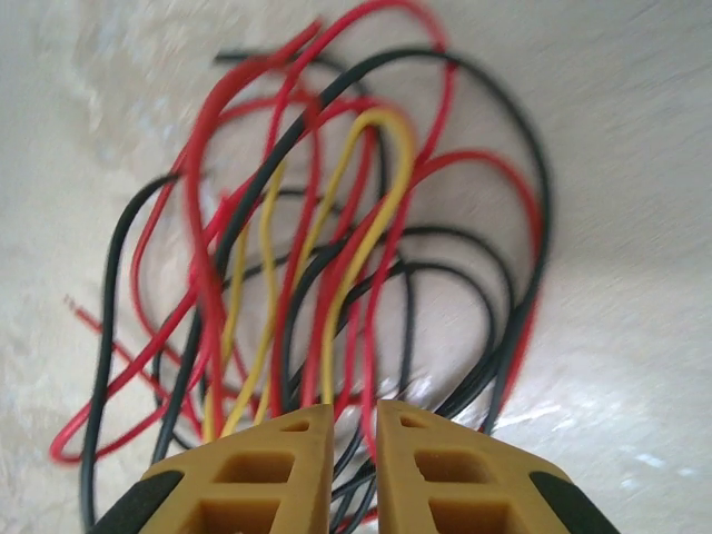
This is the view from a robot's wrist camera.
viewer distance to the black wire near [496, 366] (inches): 5.1
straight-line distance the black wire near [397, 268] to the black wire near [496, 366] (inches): 1.6
